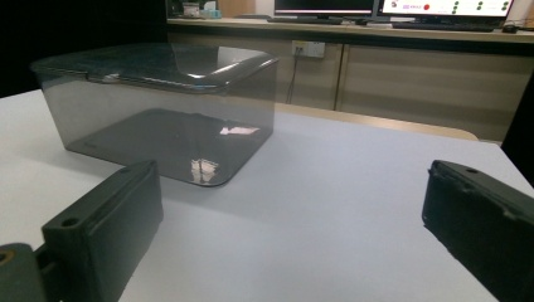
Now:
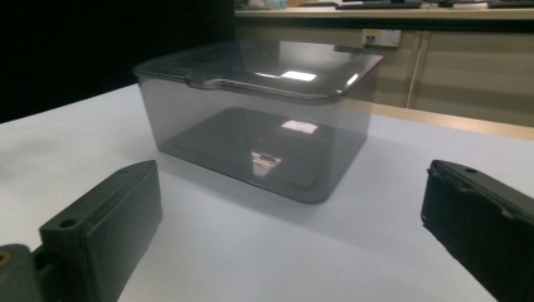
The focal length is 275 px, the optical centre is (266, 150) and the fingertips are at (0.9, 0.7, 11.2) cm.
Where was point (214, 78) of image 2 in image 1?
[113, 73]
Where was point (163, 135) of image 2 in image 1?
[72, 134]
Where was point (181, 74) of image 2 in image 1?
[80, 70]
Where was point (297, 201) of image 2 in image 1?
[198, 186]
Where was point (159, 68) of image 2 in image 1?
[59, 64]
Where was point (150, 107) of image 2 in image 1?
[54, 106]
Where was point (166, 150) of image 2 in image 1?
[76, 149]
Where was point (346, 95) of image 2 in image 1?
[236, 86]
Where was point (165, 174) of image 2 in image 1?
[73, 171]
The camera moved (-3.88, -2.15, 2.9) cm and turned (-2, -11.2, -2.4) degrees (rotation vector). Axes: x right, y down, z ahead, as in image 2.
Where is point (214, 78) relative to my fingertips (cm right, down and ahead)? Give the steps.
In image 1: (113, 73)
Lens distortion: small
With the camera's turn undone = (113, 73) rotated by (2, 11.2, 2.4) degrees = (179, 64)
Shift in x = 179 - 214 = -35 px
Pixels from centre = 179 - 266 = -87 px
Depth = (focal length * move right - pixels from centre * move ahead) / shift = (275 * (-3.88) - (-87) * 2.9) / (-35) = (-1067 - (-252.3)) / (-35) = -814.7 / (-35) = 23.3 cm
Right of the camera = (x - centre x) * depth / focal length = (214 - 266) * 23.3 / 275 = -4.4 cm
Down from the camera = (y - centre y) * depth / focal length = (78 - 150) * 23.3 / 275 = -6.1 cm
Offset = (right, down, depth) - fingertips = (-4.4, -6.1, 23.3) - (0.9, 0.7, 11.2) = (-5.3, -6.8, 12.1) cm
Is that point where the fingertips would close? no
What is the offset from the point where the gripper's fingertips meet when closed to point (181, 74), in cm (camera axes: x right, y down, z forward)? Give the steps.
In image 1: (80, 70)
Lens distortion: small
With the camera's turn undone = (80, 70) rotated by (2, 11.2, 2.4) degrees = (152, 62)
Shift in x = 152 - 181 = -29 px
Pixels from centre = 152 - 266 = -114 px
Depth = (focal length * move right - pixels from centre * move ahead) / shift = (275 * (-3.88) - (-114) * 2.9) / (-29) = (-1067 - (-330.6)) / (-29) = -736.4 / (-29) = 25.4 cm
Right of the camera = (x - centre x) * depth / focal length = (181 - 266) * 25.4 / 275 = -7.9 cm
Down from the camera = (y - centre y) * depth / focal length = (74 - 150) * 25.4 / 275 = -7.0 cm
Offset = (right, down, depth) - fingertips = (-7.9, -7.0, 25.4) - (0.9, 0.7, 11.2) = (-8.8, -7.7, 14.2) cm
Is that point where the fingertips would close? no
